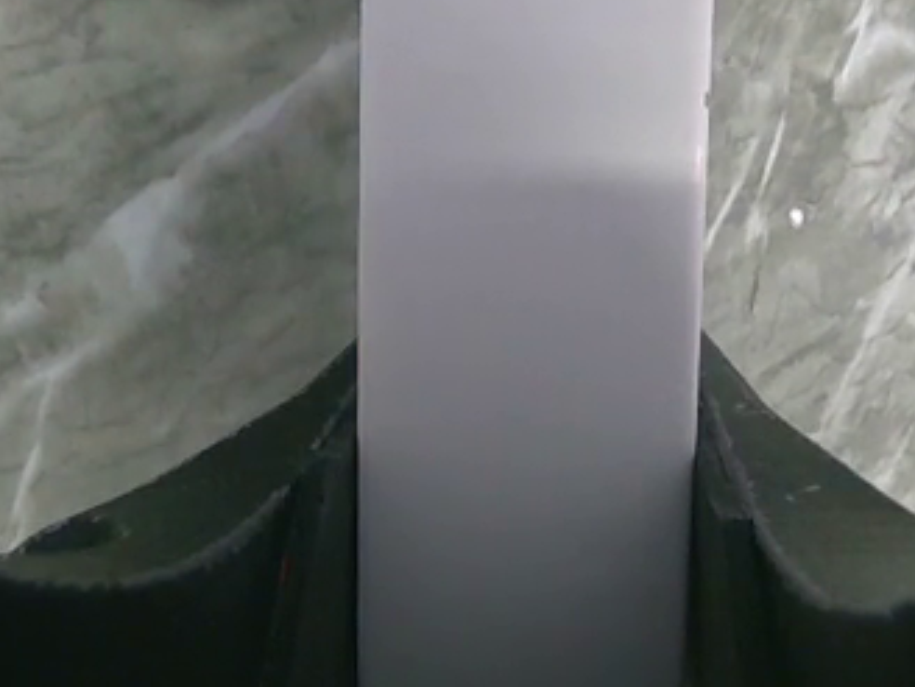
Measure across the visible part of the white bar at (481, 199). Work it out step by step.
Real size ≈ 2.9 cm
Edges: (362, 198), (700, 203)
Size in pixels = √((700 - 362)² + (203 - 198)²) = 338 px
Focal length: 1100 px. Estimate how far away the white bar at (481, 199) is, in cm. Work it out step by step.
Distance from the camera = focal length × real size / size in pixels = 1100 × 2.9 / 338 = 9.4 cm
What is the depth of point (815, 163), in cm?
21.4
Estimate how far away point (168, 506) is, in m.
0.082
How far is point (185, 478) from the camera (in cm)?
8.9
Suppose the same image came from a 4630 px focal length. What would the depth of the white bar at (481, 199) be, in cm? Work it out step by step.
Distance from the camera = focal length × real size / size in pixels = 4630 × 2.9 / 338 = 39.7 cm
